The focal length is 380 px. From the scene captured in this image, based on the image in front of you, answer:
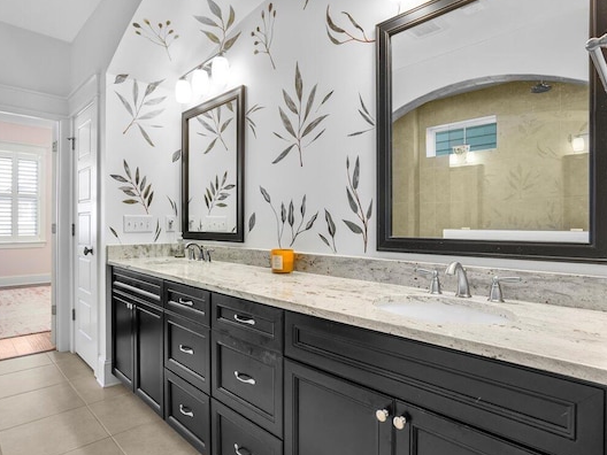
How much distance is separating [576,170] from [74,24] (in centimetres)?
354

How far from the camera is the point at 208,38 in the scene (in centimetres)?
261

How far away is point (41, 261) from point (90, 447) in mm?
5603

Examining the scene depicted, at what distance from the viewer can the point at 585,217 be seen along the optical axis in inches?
48.5

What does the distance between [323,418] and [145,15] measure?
2.52 meters

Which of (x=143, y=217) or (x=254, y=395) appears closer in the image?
(x=254, y=395)

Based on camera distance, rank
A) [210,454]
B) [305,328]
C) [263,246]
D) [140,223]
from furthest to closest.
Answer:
[140,223] > [263,246] > [210,454] > [305,328]

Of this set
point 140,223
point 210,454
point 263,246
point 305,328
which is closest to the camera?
point 305,328

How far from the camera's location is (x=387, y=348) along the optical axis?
1034mm

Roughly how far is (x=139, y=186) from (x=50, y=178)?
15.8 feet

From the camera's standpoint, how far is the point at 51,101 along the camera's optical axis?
3076 millimetres

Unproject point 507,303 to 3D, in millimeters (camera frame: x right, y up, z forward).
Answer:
(673, -254, 1297)

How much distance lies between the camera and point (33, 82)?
300cm

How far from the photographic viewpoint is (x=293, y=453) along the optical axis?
129 cm

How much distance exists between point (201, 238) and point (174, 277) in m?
0.89

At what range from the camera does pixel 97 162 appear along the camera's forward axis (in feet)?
8.70

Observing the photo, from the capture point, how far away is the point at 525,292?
131 centimetres

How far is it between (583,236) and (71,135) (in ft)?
11.7

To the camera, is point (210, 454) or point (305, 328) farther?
point (210, 454)

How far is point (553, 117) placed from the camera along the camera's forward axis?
1.29 m

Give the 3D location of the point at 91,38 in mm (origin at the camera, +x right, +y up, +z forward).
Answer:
(-1650, 1468, 2821)

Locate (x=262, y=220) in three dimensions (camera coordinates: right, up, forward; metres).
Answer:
(-0.26, 0.05, 2.31)

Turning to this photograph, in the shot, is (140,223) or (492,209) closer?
(492,209)
